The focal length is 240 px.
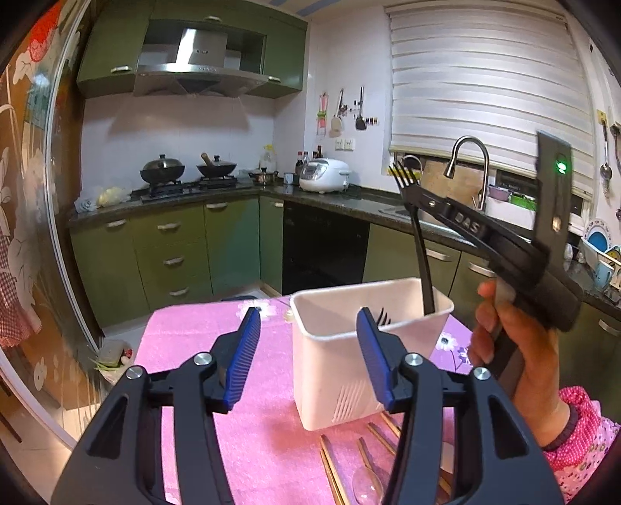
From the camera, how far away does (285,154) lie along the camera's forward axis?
2014 mm

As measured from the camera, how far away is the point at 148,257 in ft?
3.901

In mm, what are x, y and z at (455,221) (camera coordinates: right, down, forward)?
(99, -23, 137)

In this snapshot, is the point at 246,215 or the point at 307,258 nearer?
the point at 307,258

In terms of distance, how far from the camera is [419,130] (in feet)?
4.135

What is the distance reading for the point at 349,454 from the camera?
18.8 cm

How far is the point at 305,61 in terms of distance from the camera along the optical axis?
1565 mm

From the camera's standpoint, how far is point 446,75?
3.203ft

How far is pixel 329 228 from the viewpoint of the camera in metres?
1.171

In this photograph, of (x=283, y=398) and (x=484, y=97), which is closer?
(x=283, y=398)

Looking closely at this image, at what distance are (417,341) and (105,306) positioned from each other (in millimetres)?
1614

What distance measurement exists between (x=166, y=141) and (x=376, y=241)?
5.503 feet

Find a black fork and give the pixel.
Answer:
(421, 249)

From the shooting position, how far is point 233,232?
1.557 metres

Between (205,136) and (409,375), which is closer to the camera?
(409,375)

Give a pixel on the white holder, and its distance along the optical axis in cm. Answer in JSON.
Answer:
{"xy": [330, 369], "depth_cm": 16.7}

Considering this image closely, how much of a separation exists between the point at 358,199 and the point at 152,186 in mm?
1324

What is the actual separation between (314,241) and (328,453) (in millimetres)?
1126

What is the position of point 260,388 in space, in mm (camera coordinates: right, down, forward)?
(-62, 174, 273)
